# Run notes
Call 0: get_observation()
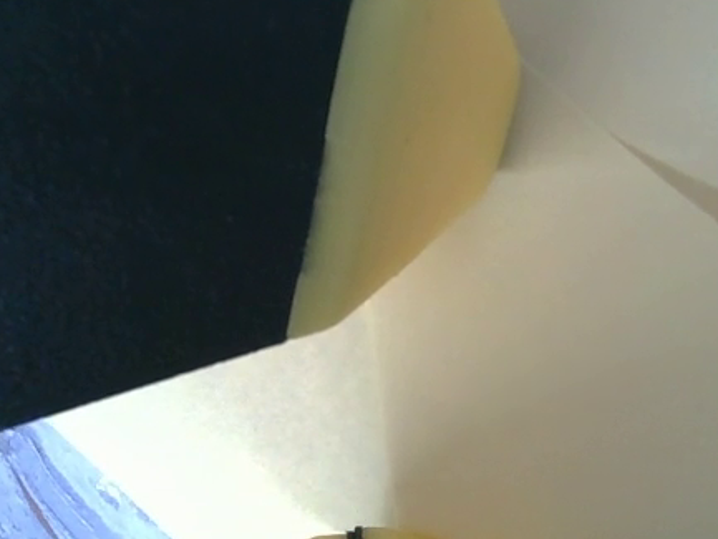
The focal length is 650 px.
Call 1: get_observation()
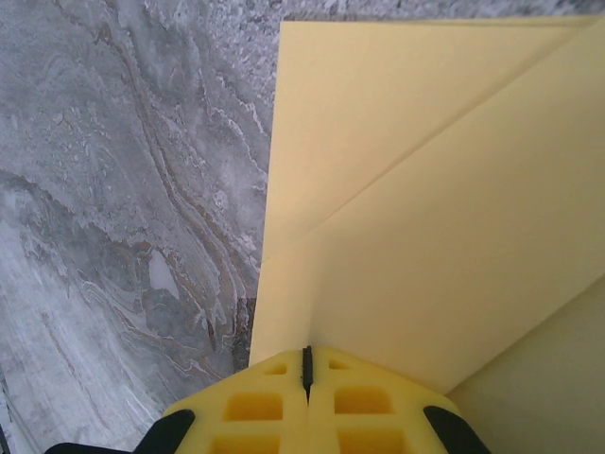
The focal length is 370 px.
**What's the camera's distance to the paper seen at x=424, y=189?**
6.7 centimetres from the camera.

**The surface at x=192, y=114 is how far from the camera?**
Somewhere near 10.9 centimetres.

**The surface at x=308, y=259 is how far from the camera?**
It's roughly 9.0 centimetres from the lens.

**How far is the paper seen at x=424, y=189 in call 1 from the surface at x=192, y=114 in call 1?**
My estimate is 7.4 centimetres.

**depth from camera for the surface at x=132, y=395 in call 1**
Roughly 19.4 centimetres from the viewpoint.

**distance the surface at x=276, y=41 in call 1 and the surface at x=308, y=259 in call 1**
5.1 centimetres or so.

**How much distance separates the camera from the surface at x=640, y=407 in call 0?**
Somewhere near 7.9 centimetres.

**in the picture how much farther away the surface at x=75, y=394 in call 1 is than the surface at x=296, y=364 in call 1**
That's about 19.7 centimetres.

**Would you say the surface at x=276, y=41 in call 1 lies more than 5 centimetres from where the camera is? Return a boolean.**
True

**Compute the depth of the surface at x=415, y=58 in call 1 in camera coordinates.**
Approximately 6.3 centimetres.

